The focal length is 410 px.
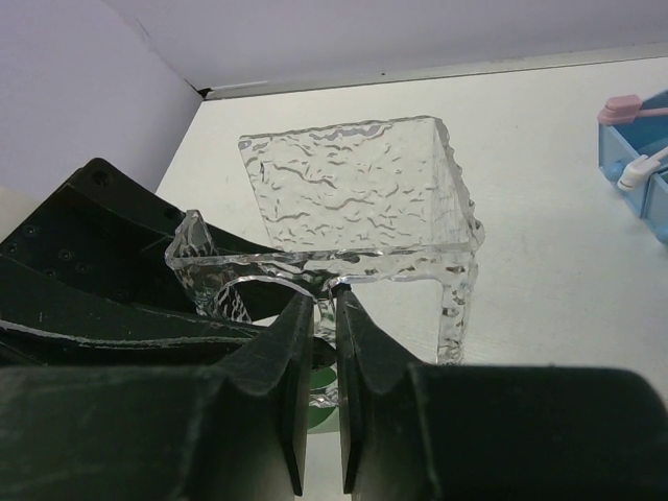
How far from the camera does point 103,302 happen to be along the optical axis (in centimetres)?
14.2

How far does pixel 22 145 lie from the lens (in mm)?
688

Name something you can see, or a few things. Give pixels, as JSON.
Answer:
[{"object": "clear box", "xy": [359, 198]}]

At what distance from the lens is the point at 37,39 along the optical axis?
2.248ft

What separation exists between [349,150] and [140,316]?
11.4 cm

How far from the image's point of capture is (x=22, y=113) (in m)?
0.682

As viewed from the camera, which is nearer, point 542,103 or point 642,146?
point 642,146

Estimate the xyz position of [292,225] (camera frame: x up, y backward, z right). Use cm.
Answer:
(1.2, -21.6, -2.0)

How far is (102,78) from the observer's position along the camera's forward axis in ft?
2.552

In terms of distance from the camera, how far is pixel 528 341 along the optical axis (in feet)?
1.293

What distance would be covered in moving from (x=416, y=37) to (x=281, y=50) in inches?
10.05

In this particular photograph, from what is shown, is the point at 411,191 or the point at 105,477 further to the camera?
the point at 411,191

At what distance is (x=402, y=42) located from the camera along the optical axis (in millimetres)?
618

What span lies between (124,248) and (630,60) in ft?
1.873

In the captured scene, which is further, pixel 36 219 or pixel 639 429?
pixel 36 219

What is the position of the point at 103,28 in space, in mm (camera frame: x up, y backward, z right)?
(415, -766, -430)

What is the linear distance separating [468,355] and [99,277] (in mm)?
357

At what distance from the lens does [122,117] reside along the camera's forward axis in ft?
2.688
